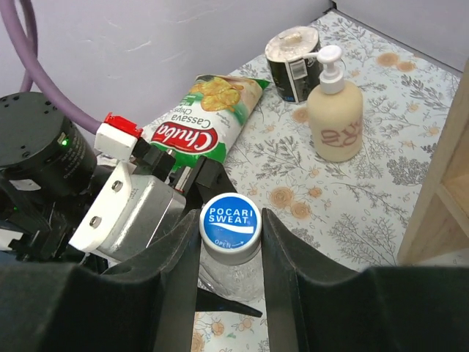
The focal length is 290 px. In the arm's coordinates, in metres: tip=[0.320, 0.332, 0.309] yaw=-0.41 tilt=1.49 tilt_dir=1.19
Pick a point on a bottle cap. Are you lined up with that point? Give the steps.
Bottle cap: pixel (230, 225)
Spot straight below the gripper: (232, 216)
Offset right in the image: about 0.006 m
Offset up in the image: about -0.013 m
Image right, in the arm's axes = (cos(yaw), sin(yaw)) = (cos(-0.41), sin(-0.41)) = (0.917, -0.399)
Image up, in the arm's axes = (-sin(yaw), cos(yaw)) = (0.399, 0.917)
Move = offset right * image right + offset up * image up = 0.006 * (0.917, -0.399) + (-0.013) * (0.399, 0.917) = (0.000, -0.014) m
Goal = tip + move = (0.320, 0.332) + (0.000, -0.014) = (0.320, 0.318) m
Length of the move = sqrt(0.000^2 + (-0.014)^2) = 0.014 m
Lined up (within 0.02 m)? 0.014 < 0.02, so yes
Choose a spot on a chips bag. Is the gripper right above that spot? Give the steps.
Chips bag: pixel (204, 126)
Spot straight below the gripper: (232, 216)
Offset right in the image: about -0.131 m
Offset up in the image: about 0.304 m
Image right, in the arm's axes = (cos(yaw), sin(yaw)) = (cos(-0.41), sin(-0.41)) = (0.917, -0.399)
Image up, in the arm's axes = (-sin(yaw), cos(yaw)) = (0.399, 0.917)
Move = offset right * image right + offset up * image up = -0.131 * (0.917, -0.399) + 0.304 * (0.399, 0.917) = (0.001, 0.331) m
Goal = tip + move = (0.320, 0.332) + (0.001, 0.331) = (0.321, 0.663) m
Length of the move = sqrt(0.001^2 + 0.331^2) = 0.331 m
Lined up (within 0.02 m)? 0.331 >= 0.02, so no
